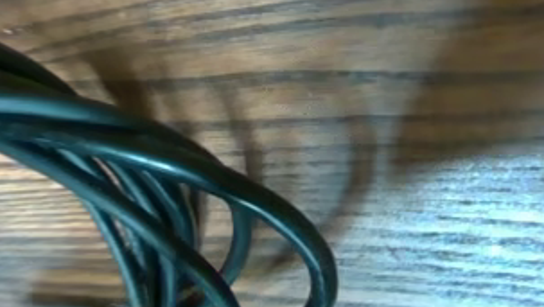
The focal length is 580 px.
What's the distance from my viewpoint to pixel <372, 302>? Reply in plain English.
Pixel <372, 302> sits 12.7 centimeters from the camera.
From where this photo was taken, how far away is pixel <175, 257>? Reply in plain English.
The distance from the camera to pixel <175, 257> comes out to 11.4 centimeters.
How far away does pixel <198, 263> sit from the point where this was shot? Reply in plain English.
From the lens, pixel <198, 263> is about 11.5 centimeters away.
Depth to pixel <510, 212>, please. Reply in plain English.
From the lens, pixel <510, 212> is about 10.5 centimeters away.
